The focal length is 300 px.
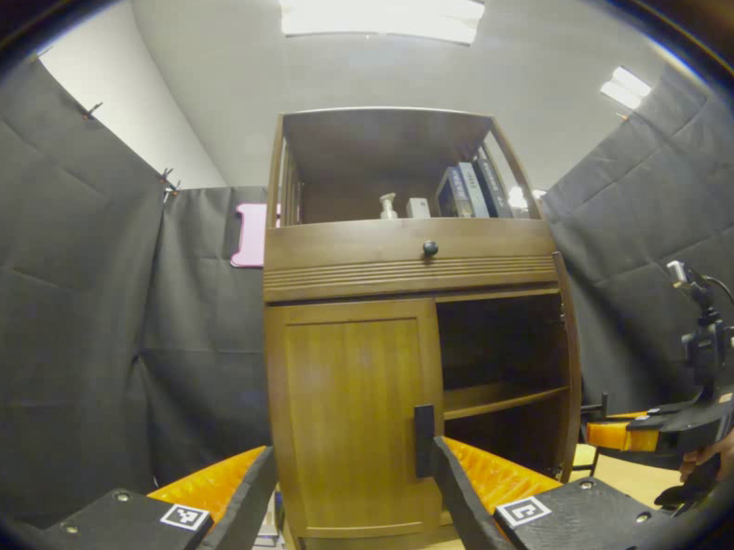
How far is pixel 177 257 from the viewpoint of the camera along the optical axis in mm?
691

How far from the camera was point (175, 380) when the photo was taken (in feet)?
2.06

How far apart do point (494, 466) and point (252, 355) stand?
27.08 inches

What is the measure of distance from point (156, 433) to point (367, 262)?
750 millimetres

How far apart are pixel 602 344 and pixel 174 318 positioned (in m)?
1.12

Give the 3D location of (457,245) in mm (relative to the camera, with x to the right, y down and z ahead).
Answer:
(135, -52, 427)

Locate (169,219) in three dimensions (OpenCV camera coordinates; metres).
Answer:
(-0.555, -0.195, 0.700)

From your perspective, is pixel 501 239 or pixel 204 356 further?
pixel 204 356

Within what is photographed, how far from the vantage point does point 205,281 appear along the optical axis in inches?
27.59

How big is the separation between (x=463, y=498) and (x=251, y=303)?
2.325 ft

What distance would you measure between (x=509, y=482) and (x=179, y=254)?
2.801 ft

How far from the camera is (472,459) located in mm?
103

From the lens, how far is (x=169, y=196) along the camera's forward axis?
0.71 metres

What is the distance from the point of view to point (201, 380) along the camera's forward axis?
642mm

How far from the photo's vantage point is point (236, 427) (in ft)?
2.06

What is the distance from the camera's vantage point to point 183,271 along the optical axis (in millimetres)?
694

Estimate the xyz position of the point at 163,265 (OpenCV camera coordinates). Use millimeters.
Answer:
(-548, -41, 673)

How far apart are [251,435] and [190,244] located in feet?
2.02

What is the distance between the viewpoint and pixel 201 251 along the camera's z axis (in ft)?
2.35
